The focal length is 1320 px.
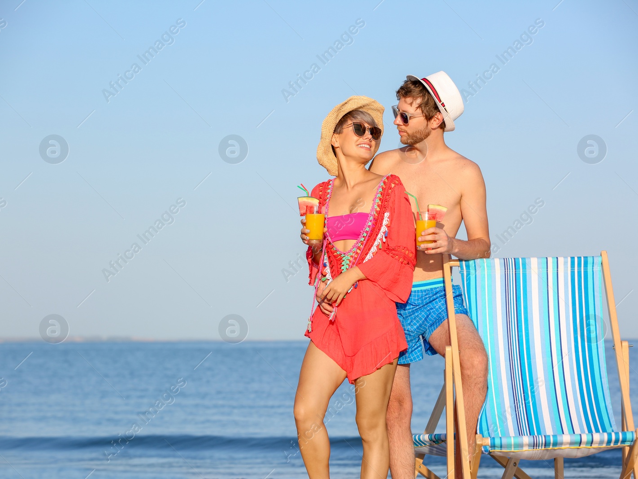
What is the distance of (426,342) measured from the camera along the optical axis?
7643 mm

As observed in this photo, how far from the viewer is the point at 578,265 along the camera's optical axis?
7.47 m

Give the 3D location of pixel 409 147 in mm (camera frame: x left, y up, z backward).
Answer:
(-556, 567, -8123)

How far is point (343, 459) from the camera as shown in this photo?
18749 millimetres

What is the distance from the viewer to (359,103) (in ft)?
22.3

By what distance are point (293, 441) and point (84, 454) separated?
3587 millimetres

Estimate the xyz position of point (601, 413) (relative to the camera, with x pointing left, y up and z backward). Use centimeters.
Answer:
(-149, -92, -700)

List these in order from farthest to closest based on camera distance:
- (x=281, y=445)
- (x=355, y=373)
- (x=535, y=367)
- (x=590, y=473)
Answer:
(x=281, y=445)
(x=590, y=473)
(x=535, y=367)
(x=355, y=373)

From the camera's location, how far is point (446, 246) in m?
6.51

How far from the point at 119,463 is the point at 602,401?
12.8 m

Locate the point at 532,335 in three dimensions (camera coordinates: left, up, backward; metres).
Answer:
(-1.19, -0.53, -7.37)

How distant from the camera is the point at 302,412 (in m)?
5.95

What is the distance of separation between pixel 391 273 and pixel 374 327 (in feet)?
0.97

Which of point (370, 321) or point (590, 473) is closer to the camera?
point (370, 321)

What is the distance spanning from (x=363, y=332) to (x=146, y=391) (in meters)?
34.5

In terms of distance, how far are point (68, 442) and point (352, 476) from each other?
788cm

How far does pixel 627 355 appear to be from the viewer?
698 cm

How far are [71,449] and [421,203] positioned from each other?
15.0 metres

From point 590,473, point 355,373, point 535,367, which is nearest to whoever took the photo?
point 355,373

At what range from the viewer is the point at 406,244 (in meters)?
6.55

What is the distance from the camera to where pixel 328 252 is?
6.62 meters

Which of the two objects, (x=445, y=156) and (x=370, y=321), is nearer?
(x=370, y=321)

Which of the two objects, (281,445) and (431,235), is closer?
(431,235)
